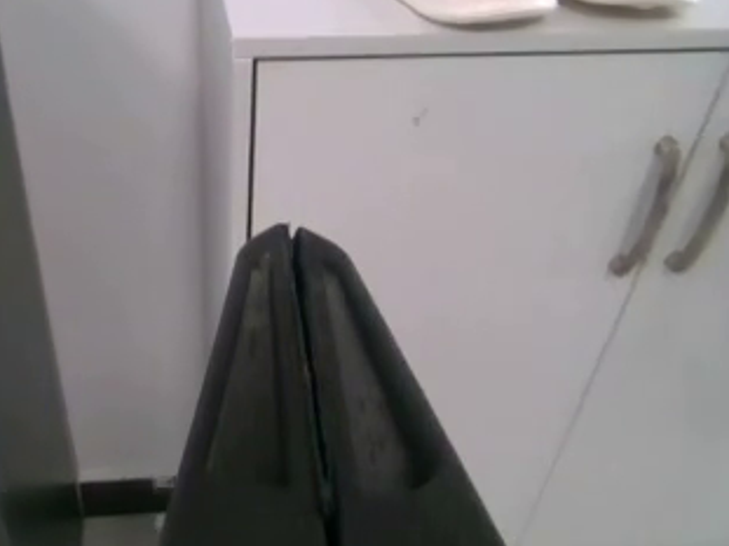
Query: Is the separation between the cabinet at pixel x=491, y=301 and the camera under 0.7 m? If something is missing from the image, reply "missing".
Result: yes
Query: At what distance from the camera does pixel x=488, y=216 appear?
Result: About 0.49 m.
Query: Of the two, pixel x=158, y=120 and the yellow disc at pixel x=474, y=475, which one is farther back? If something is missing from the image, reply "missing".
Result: missing
